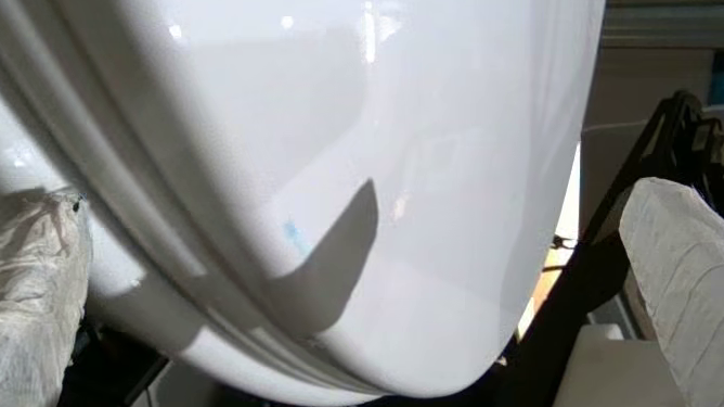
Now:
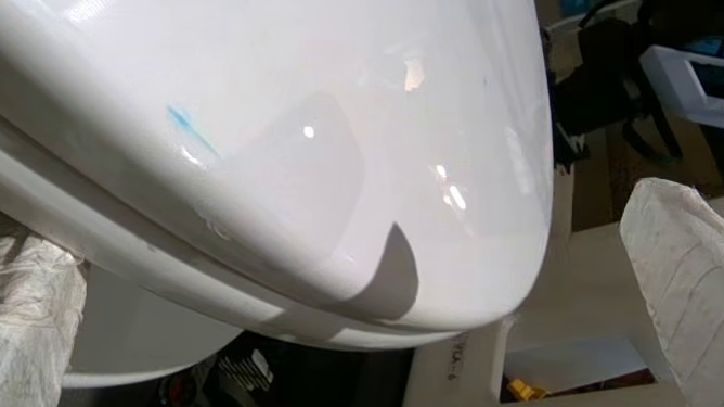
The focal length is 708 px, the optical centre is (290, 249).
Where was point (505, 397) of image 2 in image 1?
out of view
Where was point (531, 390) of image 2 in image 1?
out of view
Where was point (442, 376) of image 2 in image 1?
out of view
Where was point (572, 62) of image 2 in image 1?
out of view
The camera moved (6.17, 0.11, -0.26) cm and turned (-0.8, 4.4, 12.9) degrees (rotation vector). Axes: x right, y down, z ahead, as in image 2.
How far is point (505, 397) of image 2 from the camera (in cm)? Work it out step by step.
Same point in image 1: out of view, so can't triangulate
Depth ≈ 42.3 cm
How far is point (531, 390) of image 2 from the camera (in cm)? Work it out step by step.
Same point in image 1: out of view, so can't triangulate
Depth ≈ 42.4 cm
